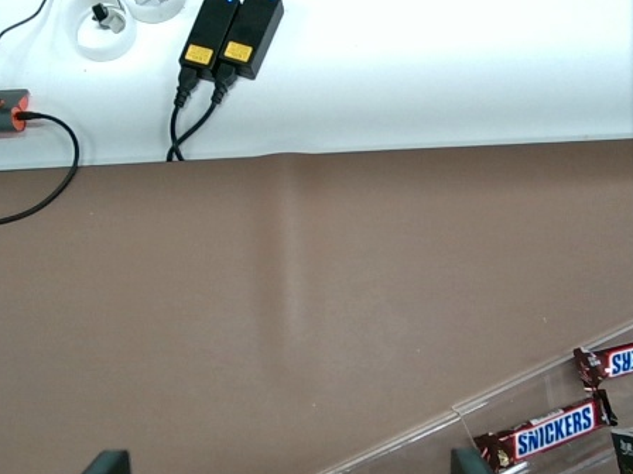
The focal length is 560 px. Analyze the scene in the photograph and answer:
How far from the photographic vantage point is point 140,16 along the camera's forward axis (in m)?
0.682

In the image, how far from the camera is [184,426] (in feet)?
1.841

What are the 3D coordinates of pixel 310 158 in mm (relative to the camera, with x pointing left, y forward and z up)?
(7, 663, 92)

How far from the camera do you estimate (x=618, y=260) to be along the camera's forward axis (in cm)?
59.7

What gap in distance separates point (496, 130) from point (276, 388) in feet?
1.284

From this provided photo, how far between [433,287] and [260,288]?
0.186 meters

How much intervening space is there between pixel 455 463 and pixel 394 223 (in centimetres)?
50.7

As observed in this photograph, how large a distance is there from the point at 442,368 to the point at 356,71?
1.168 feet

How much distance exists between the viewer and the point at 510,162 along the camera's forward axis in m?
0.657

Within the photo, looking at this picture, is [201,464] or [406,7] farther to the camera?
[406,7]

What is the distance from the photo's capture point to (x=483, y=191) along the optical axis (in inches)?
25.32

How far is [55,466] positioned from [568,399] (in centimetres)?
51.7

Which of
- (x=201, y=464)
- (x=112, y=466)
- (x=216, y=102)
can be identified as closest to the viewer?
(x=112, y=466)

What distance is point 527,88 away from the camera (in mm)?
658

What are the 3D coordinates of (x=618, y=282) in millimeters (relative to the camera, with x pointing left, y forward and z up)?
(-321, 588, -49)

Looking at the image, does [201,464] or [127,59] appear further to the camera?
[127,59]

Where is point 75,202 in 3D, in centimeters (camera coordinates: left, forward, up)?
(27.3, 65.0, 3.9)

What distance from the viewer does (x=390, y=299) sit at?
596 millimetres

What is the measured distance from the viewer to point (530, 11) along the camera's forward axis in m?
0.681

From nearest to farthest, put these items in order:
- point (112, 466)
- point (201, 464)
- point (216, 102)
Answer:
point (112, 466), point (201, 464), point (216, 102)

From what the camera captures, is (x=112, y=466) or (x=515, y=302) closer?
(x=112, y=466)

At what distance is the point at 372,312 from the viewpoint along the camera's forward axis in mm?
592

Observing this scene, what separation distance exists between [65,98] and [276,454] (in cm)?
46.6
